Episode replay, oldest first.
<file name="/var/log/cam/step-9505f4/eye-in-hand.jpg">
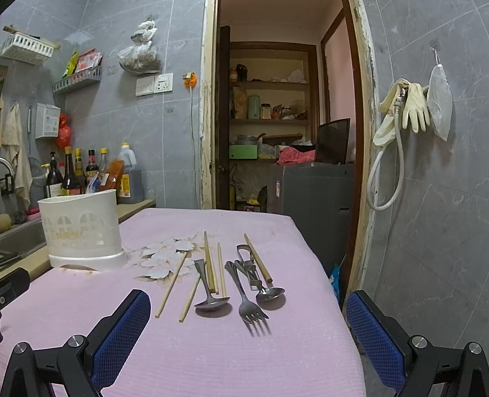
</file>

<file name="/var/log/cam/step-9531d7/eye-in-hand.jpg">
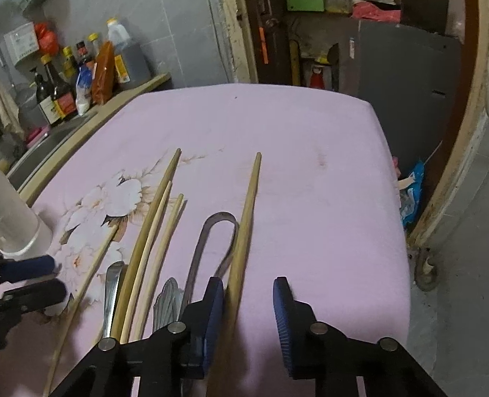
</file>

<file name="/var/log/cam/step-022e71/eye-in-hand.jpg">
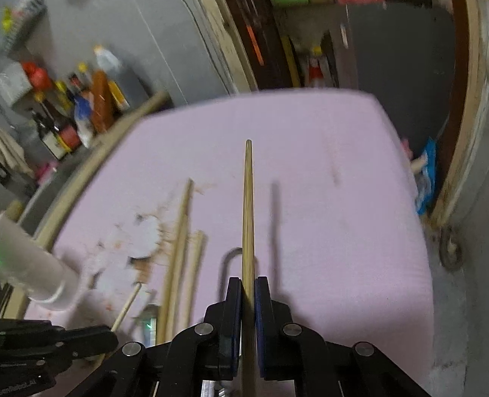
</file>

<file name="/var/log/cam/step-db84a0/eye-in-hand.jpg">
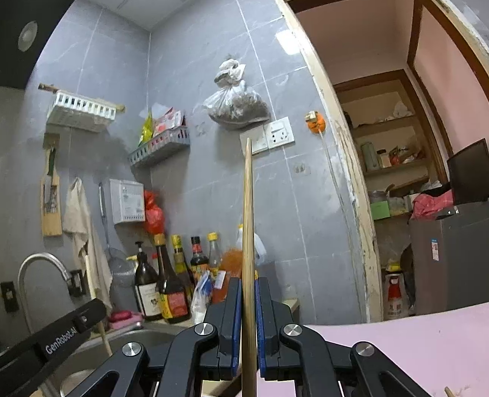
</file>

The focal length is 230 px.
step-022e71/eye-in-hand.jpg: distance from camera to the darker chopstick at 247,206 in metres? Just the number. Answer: 0.152
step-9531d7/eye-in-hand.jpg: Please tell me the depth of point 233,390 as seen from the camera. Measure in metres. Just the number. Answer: 0.090
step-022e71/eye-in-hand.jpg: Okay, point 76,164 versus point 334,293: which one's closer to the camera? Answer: point 334,293
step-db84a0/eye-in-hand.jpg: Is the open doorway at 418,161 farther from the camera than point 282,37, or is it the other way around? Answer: open doorway at 418,161
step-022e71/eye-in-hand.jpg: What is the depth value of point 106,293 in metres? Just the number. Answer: 0.189
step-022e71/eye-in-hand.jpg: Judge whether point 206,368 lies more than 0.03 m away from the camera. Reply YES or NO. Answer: YES
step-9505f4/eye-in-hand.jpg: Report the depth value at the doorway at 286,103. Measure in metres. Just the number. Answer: 2.155
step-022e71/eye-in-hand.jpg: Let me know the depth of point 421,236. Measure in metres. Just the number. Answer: 0.137
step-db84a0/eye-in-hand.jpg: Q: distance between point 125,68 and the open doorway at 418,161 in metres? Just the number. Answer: 2.098
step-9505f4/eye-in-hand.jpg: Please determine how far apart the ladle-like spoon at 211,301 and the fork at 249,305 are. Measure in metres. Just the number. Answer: 0.048
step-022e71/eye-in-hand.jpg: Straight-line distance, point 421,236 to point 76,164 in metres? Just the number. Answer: 0.801
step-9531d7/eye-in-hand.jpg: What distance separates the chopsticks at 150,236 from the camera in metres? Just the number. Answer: 0.176
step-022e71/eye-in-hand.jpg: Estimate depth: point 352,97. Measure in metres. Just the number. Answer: 0.291
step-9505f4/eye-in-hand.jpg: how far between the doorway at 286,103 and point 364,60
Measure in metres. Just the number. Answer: 1.342
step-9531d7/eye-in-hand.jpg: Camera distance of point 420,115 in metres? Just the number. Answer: 0.770
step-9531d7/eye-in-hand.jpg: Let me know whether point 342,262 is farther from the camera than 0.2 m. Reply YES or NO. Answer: NO
